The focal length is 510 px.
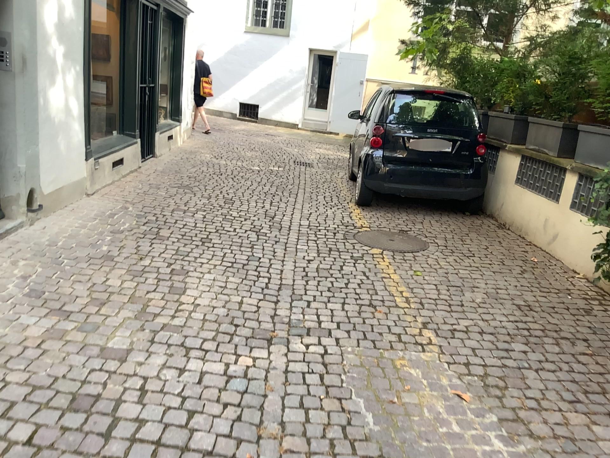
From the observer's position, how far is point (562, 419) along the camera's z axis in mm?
2377

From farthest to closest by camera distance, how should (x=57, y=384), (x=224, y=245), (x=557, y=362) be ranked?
1. (x=224, y=245)
2. (x=557, y=362)
3. (x=57, y=384)

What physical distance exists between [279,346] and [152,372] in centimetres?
71

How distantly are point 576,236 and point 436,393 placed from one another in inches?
118

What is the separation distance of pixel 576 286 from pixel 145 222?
149 inches

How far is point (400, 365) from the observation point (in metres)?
2.73

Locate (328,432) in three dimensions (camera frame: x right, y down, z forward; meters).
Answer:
(0.12, 0.86, 2.15)

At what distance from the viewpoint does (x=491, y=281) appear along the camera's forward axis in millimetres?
4117

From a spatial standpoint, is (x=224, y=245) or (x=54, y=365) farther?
(x=224, y=245)

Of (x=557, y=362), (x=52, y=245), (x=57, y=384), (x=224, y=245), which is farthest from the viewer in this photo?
(x=224, y=245)

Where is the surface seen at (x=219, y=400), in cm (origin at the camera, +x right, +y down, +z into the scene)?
(-36, 77, 227)

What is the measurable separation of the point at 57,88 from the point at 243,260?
2.19 m

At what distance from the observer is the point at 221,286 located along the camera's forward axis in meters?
3.50

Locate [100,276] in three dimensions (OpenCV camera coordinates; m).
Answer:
(-1.33, 0.31, 3.36)

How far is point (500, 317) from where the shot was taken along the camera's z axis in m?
3.43

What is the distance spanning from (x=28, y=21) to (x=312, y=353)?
315 centimetres

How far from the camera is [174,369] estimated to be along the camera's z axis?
2.45 m

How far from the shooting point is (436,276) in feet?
13.5

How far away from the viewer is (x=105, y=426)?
199cm

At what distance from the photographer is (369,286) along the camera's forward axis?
3.80 m

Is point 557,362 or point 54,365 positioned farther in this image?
point 557,362

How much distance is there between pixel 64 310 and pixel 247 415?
4.35ft
